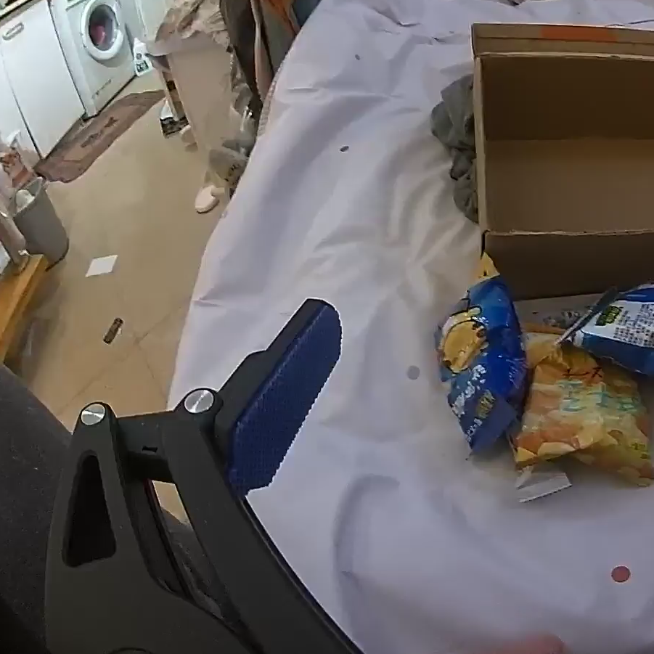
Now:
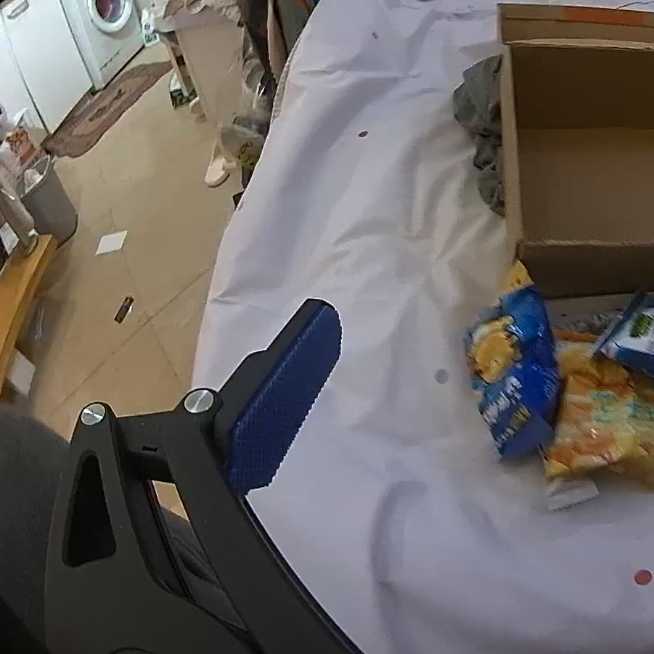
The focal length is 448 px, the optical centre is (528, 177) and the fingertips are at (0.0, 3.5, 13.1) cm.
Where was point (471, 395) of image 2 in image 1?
[440, 388]
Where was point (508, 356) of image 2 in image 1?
[474, 345]
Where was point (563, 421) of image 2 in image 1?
[531, 410]
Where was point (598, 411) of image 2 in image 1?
[566, 400]
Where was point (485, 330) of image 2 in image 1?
[453, 322]
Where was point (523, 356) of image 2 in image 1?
[489, 344]
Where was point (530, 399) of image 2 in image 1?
[494, 385]
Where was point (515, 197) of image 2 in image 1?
[482, 192]
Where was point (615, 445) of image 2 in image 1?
[583, 432]
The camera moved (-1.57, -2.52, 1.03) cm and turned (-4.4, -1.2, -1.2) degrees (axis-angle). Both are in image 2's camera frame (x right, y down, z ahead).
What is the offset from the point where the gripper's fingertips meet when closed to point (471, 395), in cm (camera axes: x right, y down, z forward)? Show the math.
Match in image 1: (440, 388)
Lens distortion: noticeable, but triangulation still works here
Without the rotation = (440, 388) rotated by (4.4, 1.2, 1.2) degrees = (448, 345)
Disparity in y = 345 − 395 = -50 px
Pixels from centre = 345 − 177 = 168 px
Depth = (focal length × move down − pixels from centre × move ahead) ÷ disparity = (448 × (-2.52) − 168 × 1.03) ÷ (-50) = (-1128.96 − 173.04) ÷ (-50) = -1302 ÷ (-50) = 26.0 cm
Right of the camera ≈ -3.7 cm
Down from the camera ≈ 13.9 cm
From the fingertips = (right, down, depth) − fingertips = (-3.7, 13.9, 26.0) − (0.0, 3.5, 13.1) = (-3.7, 10.4, 12.9) cm
If I closed now, would that point be between the fingertips? no
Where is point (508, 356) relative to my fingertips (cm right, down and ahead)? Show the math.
Match in image 1: (474, 345)
Lens distortion: small
Without the rotation = (474, 345) rotated by (4.4, 1.2, 1.2) degrees = (482, 305)
Disparity in y = 305 − 356 = -51 px
Pixels from centre = 305 − 177 = 128 px
Depth = (focal length × move down − pixels from centre × move ahead) ÷ disparity = (448 × (-2.52) − 128 × 1.03) ÷ (-51) = (-1128.96 − 131.84) ÷ (-51) = -1260.8 ÷ (-51) = 24.7 cm
Right of the camera ≈ -1.2 cm
Down from the camera ≈ 10.4 cm
From the fingertips = (right, down, depth) − fingertips = (-1.2, 10.4, 24.7) − (0.0, 3.5, 13.1) = (-1.2, 6.9, 11.6) cm
If I closed now, would that point be between the fingertips? no
